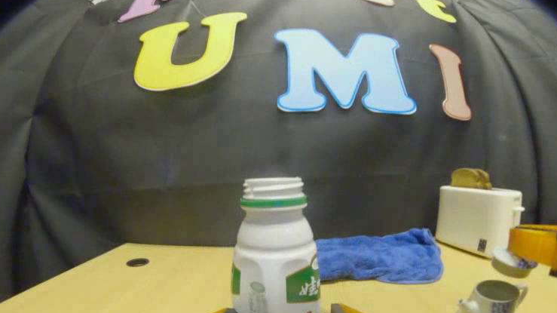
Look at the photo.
[request] Please compare pixel (328, 255) and pixel (145, 72) and say which is nearer to the camera. Tell me briefly.
[reply] Going with pixel (328, 255).
[request] Compared with pixel (130, 256), is pixel (340, 296) closer to the camera?
[reply] yes
[request] Say how far pixel (130, 256) is from pixel (195, 170). A rough figure will do. Tell me briefly.
[reply] Estimated: 32 cm.
[request] how far away is pixel (97, 152) from the camera in this shot
A rough figure will do. Tell me briefly.
[reply] That's 56 cm.
[request] closer to camera: pixel (370, 272) or pixel (195, 170)? Tell me briefly.
[reply] Going with pixel (370, 272).
